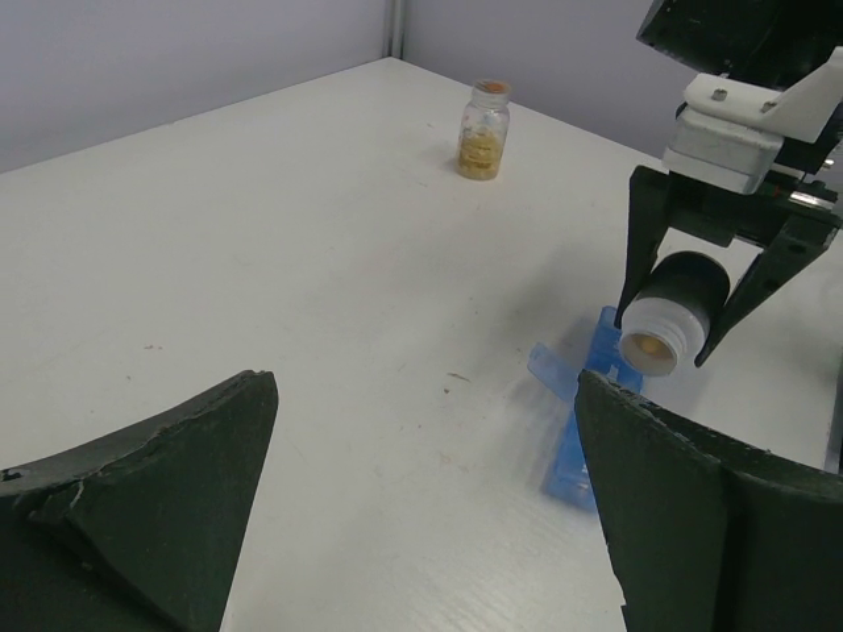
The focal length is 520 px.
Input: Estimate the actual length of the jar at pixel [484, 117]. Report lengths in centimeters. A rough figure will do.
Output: 10
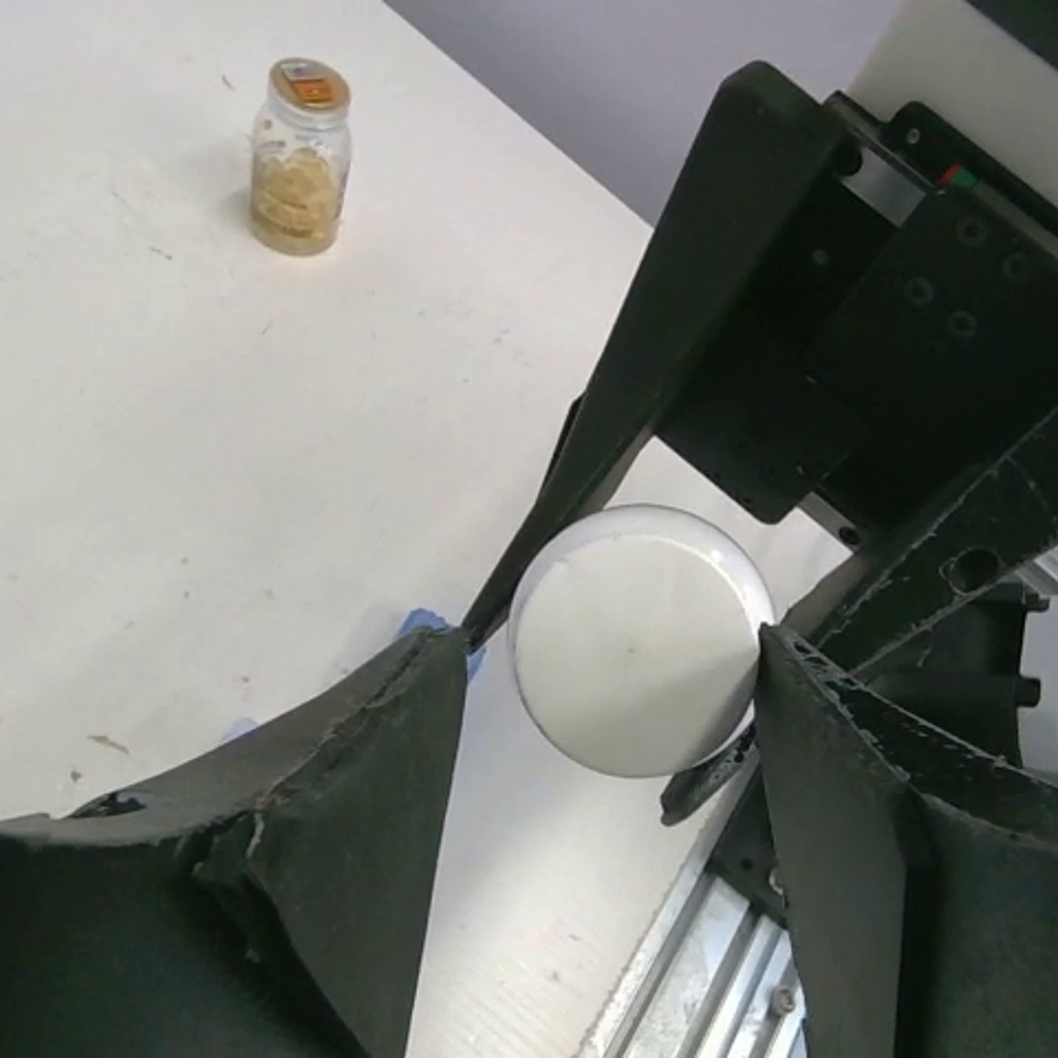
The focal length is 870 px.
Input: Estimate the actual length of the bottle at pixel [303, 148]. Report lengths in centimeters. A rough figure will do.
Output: 10
